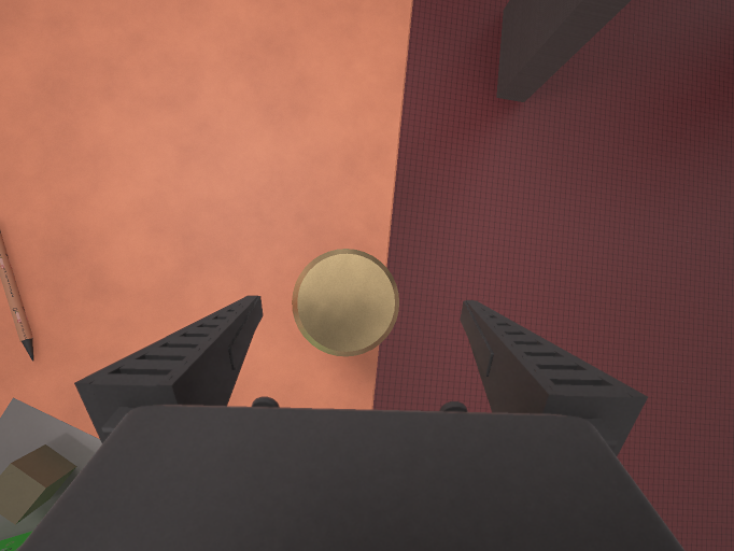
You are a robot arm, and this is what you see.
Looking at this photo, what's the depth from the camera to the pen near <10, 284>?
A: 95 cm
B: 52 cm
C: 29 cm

C

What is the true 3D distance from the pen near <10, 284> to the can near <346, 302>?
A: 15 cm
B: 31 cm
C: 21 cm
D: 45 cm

B

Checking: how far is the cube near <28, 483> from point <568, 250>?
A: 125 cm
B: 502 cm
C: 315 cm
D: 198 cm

A

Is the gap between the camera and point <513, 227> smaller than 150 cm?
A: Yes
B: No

A

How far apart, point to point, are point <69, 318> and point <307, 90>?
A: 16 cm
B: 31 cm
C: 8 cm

B

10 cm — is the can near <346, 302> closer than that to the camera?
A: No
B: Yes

A

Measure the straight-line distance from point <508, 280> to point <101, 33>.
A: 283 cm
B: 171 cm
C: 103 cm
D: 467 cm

C

